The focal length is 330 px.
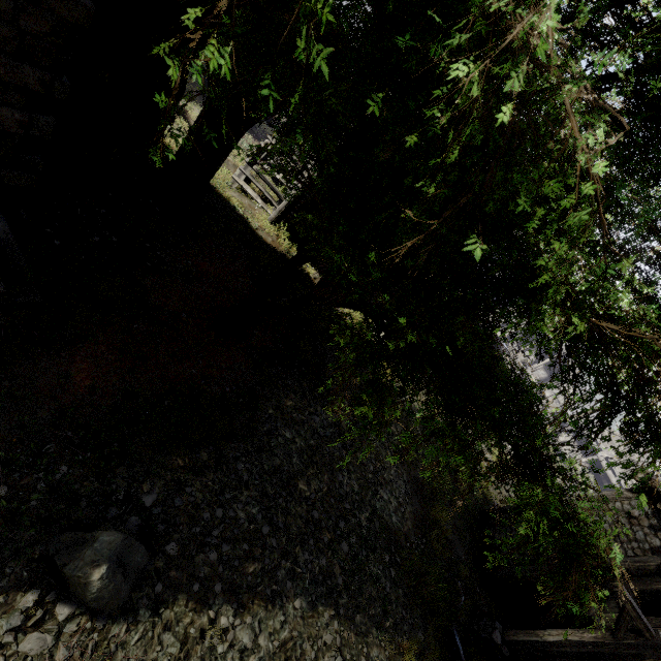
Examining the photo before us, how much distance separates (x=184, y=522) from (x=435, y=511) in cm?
886

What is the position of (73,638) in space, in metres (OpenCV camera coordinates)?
(-3.22, 3.87, 4.15)

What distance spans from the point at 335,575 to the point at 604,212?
852cm

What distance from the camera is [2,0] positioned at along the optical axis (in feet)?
13.9

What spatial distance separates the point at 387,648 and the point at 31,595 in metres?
6.84

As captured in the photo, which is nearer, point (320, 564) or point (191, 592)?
point (191, 592)

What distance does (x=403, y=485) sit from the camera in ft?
36.3

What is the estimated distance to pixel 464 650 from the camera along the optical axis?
884 centimetres

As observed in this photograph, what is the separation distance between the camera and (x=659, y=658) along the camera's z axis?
786 cm

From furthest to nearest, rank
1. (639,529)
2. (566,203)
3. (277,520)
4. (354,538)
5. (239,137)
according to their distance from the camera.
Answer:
1. (639,529)
2. (239,137)
3. (354,538)
4. (277,520)
5. (566,203)

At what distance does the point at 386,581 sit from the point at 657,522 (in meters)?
9.06

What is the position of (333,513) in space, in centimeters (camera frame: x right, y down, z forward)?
(6, 455, 820)

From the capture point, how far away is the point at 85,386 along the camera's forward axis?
5.86 m

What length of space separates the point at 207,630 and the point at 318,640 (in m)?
2.34

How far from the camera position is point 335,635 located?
6.52 meters

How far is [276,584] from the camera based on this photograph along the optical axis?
20.5 feet

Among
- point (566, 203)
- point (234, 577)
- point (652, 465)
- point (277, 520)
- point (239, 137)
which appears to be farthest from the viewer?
point (239, 137)

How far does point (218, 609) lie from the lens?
17.7ft

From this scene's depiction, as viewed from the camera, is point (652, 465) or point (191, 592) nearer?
point (652, 465)

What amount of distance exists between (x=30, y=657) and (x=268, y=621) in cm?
336

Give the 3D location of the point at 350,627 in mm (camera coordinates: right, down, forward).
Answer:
(417, 6149, 6844)

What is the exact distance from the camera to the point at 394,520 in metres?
9.75
